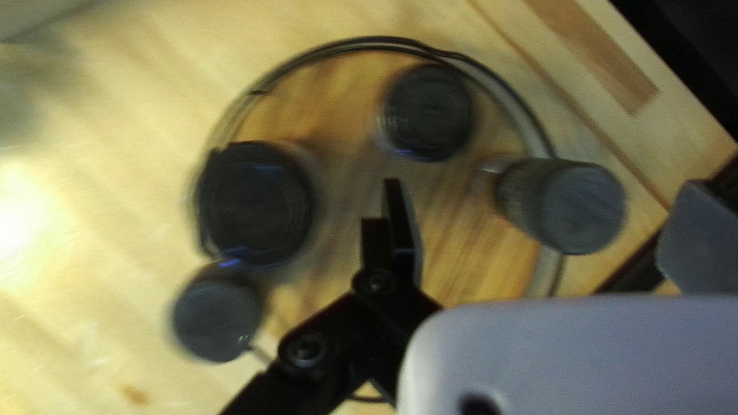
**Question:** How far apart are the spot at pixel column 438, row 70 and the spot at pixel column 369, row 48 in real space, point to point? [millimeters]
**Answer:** Looks like 122 mm.

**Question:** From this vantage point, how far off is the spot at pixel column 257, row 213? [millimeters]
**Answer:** Estimated at 192 mm.

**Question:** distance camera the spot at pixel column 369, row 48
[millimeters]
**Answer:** Roughly 316 mm.

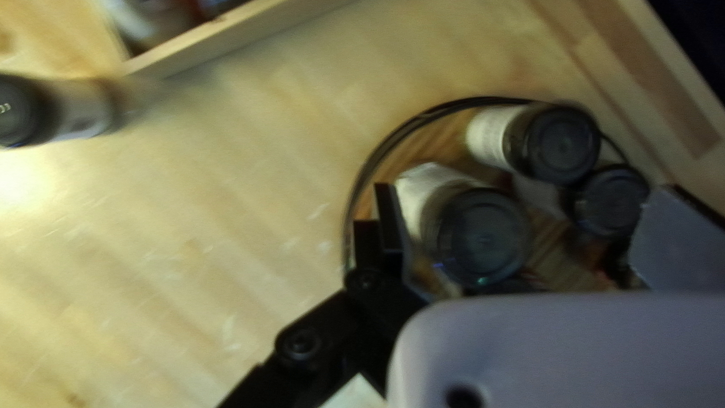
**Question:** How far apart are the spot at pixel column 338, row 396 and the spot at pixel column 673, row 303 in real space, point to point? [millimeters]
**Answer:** Looks like 382 mm.

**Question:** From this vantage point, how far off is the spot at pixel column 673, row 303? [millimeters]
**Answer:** Estimated at 82 mm.

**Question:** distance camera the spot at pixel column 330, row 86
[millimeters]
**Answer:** Roughly 352 mm.

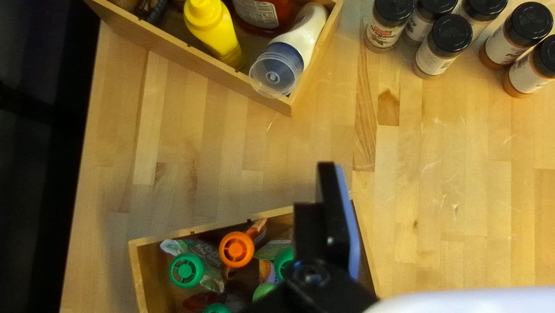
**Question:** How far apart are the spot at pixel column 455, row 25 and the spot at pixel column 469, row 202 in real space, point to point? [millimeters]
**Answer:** Looks like 218 mm.

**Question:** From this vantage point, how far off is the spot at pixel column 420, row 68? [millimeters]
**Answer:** Estimated at 626 mm.

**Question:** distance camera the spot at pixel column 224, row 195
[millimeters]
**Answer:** Roughly 638 mm.

